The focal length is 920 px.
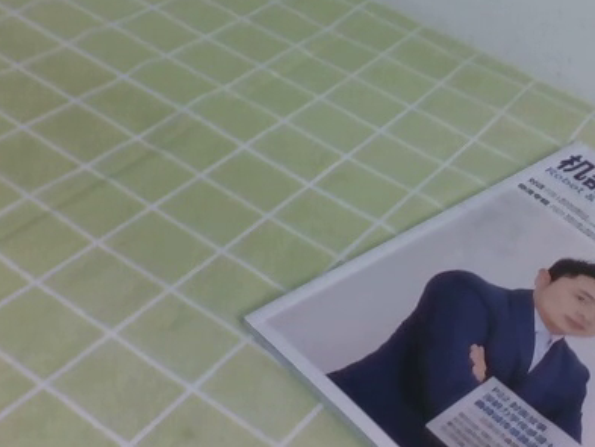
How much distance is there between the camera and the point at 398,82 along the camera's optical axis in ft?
2.084

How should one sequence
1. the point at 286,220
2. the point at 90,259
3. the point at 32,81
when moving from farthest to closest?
the point at 32,81 → the point at 286,220 → the point at 90,259

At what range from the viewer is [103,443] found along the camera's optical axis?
0.385 metres

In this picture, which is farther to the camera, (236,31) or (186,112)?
(236,31)

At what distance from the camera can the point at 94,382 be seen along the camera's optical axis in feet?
1.336

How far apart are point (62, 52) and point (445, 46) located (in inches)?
10.76

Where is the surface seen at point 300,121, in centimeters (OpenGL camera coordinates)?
(0.2, 6.4, -58.2)

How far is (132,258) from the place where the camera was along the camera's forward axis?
1.537ft

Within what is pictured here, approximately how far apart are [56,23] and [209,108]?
0.422 feet

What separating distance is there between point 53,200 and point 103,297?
0.246 ft

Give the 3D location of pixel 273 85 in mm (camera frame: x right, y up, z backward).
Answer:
(-16, 91, -608)

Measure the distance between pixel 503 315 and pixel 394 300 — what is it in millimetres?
58

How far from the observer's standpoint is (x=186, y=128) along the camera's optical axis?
0.558 m

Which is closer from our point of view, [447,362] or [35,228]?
[447,362]

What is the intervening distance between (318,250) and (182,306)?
0.280ft

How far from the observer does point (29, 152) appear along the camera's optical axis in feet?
1.701

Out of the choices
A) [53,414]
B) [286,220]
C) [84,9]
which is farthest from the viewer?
[84,9]

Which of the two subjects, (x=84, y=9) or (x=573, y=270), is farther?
(x=84, y=9)

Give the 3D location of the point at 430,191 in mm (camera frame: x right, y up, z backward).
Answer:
(80, 19, -547)

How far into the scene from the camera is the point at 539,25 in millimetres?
648

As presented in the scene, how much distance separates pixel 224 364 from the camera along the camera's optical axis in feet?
1.395

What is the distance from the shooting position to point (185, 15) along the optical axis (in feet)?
2.155

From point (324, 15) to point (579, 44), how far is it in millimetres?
184
